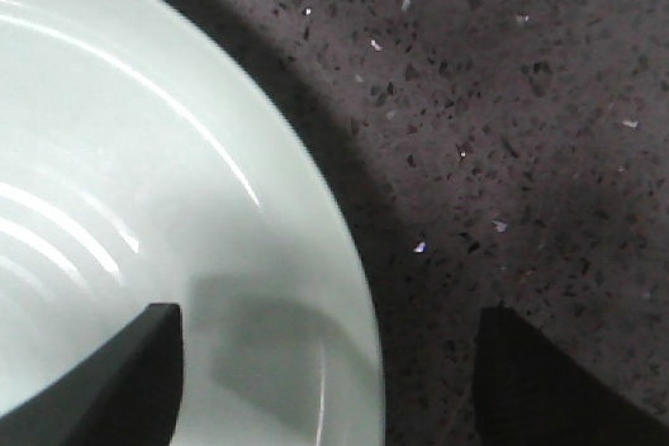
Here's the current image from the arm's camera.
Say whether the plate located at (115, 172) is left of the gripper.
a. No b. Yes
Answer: b
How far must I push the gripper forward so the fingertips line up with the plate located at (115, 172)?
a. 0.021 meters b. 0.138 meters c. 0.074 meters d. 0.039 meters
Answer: a
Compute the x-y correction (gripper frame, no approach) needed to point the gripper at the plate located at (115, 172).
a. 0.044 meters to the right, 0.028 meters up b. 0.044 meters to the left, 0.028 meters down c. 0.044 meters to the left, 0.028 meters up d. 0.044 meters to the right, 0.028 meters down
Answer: c
